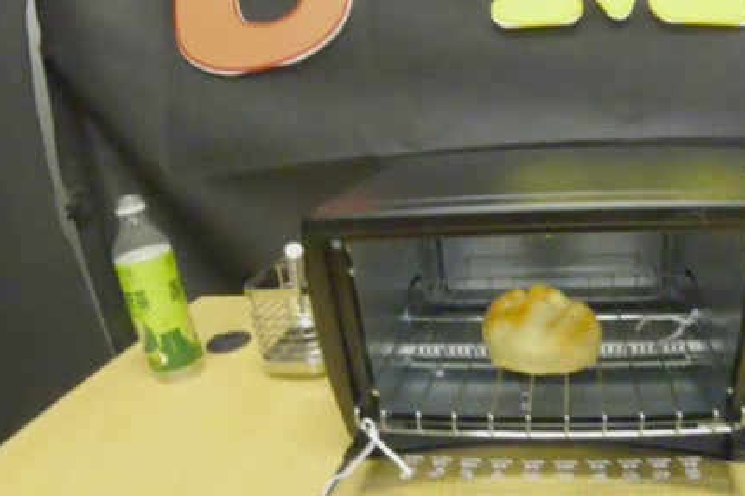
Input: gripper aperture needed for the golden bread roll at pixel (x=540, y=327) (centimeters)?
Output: approx. 7.3 centimeters
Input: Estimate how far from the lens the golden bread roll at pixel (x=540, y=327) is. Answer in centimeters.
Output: approx. 33.6 centimeters
